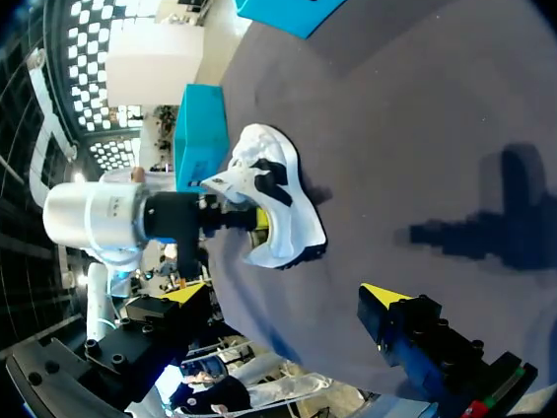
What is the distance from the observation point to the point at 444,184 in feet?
0.529

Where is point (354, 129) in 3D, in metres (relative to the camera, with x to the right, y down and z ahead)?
(0.101, -0.107, 0.251)

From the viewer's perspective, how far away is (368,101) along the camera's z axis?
0.734 ft

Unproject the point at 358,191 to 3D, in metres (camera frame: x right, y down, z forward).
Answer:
(0.105, -0.023, 0.258)

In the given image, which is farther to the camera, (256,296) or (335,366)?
(256,296)

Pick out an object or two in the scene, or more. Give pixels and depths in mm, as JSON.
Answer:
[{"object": "shoe", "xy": [291, 230], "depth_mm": 304}]

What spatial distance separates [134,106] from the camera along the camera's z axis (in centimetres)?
511.5

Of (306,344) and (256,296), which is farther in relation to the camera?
(256,296)

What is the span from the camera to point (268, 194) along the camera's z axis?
310 mm

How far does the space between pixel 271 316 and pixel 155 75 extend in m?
6.218

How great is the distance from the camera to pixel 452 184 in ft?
0.504

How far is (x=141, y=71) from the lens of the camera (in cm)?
367.9

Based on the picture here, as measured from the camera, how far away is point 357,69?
225 mm

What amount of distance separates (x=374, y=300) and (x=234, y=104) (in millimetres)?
645

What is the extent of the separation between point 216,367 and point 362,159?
3.897 metres

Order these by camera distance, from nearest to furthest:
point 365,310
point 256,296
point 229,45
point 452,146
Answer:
1. point 365,310
2. point 452,146
3. point 256,296
4. point 229,45

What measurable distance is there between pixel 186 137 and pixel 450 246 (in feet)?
2.149

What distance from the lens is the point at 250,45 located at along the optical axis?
18.53 inches
